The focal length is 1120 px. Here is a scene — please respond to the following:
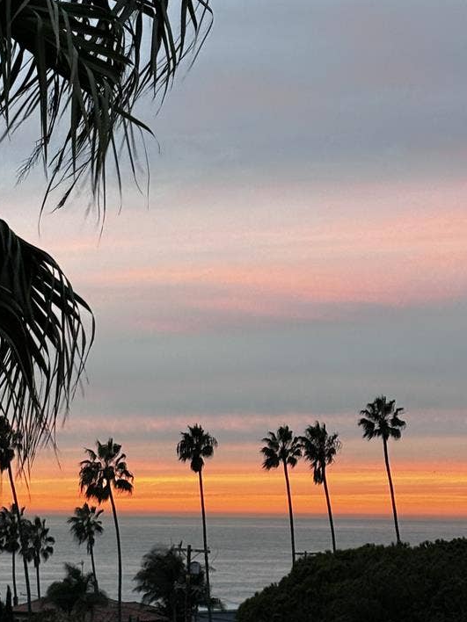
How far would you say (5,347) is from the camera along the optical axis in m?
4.65

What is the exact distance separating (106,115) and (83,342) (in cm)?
103

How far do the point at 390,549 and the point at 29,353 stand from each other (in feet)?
42.1

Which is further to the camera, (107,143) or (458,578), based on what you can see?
(458,578)

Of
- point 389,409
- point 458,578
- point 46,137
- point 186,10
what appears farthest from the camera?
point 389,409

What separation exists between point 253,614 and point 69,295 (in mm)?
12472

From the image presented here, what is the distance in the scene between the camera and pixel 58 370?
4755 millimetres

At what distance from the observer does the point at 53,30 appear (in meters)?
4.23

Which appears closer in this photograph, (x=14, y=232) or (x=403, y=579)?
(x=14, y=232)

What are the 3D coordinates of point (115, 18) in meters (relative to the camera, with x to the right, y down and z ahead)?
(-0.50, -1.24, 4.72)

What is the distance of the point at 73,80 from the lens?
4097 mm

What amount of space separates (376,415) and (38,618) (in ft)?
93.7

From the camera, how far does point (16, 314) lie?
178 inches

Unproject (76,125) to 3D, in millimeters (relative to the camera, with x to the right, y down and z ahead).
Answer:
(-609, -724, 4340)

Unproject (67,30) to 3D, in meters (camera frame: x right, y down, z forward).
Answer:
(-0.62, -1.05, 4.18)

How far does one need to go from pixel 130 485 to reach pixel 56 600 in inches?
379

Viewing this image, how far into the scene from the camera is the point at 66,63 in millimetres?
4559

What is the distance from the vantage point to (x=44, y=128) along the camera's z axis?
167 inches

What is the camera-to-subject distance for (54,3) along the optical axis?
14.1 feet

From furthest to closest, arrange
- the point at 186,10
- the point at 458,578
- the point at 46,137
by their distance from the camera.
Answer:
the point at 458,578
the point at 186,10
the point at 46,137

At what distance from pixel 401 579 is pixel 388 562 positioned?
90cm

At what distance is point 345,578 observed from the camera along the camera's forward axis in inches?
643

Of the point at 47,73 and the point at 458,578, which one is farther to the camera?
the point at 458,578
